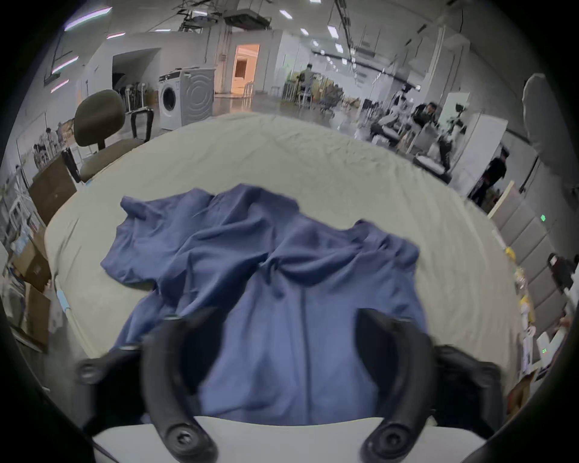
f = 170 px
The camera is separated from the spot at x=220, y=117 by 76.8 centimeters.
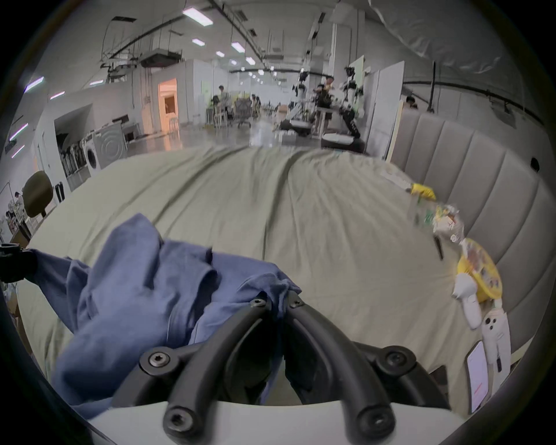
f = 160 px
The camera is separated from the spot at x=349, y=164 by 64.7 centimeters.
